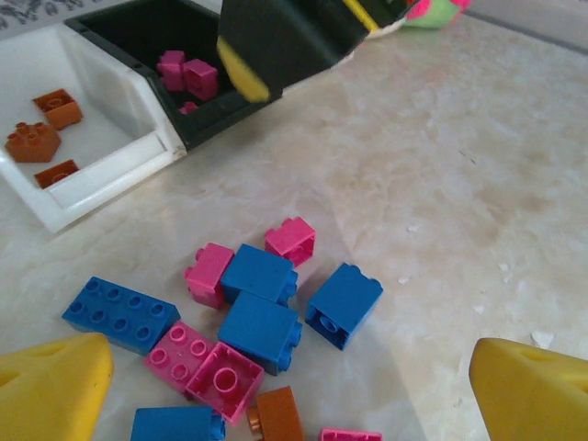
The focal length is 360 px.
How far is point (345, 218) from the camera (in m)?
0.304
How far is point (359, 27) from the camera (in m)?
0.143
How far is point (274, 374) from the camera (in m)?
0.220
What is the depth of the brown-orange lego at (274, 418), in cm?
19.1
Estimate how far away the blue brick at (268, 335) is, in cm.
20.9
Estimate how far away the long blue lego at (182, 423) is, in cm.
17.8
